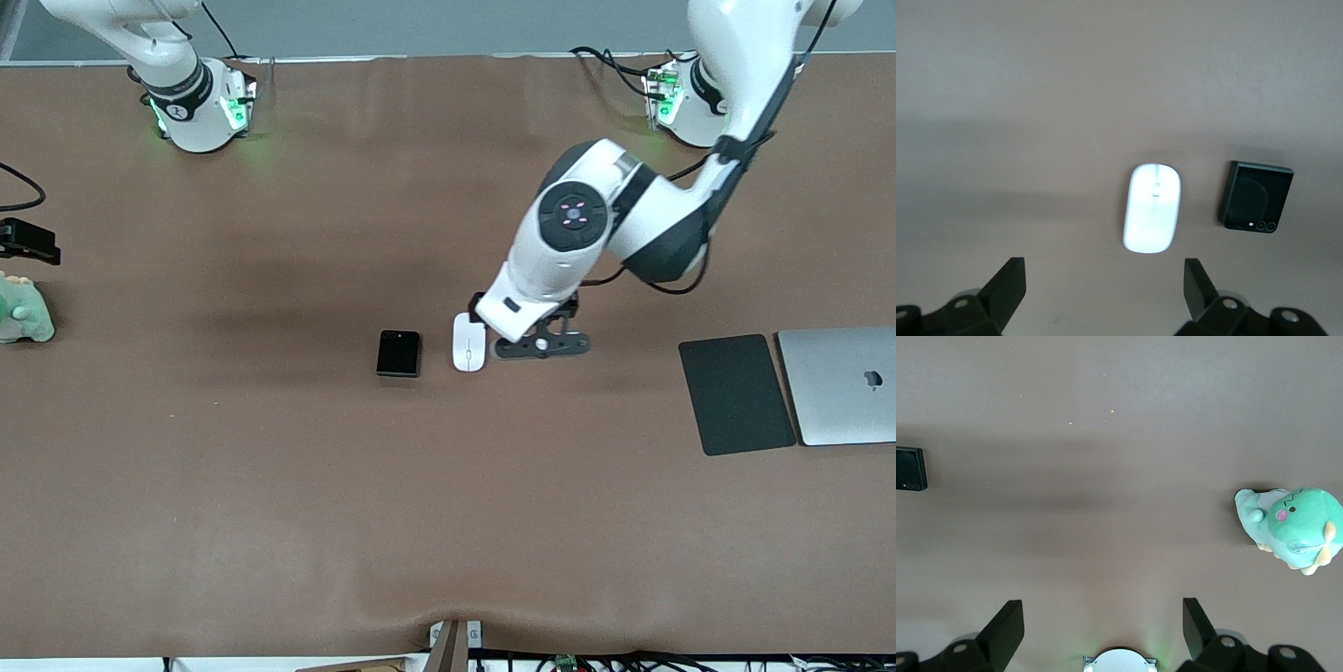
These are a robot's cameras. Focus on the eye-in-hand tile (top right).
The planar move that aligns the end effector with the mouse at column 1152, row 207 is 4 cm right and 1 cm up.
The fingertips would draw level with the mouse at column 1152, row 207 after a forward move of 14 cm.
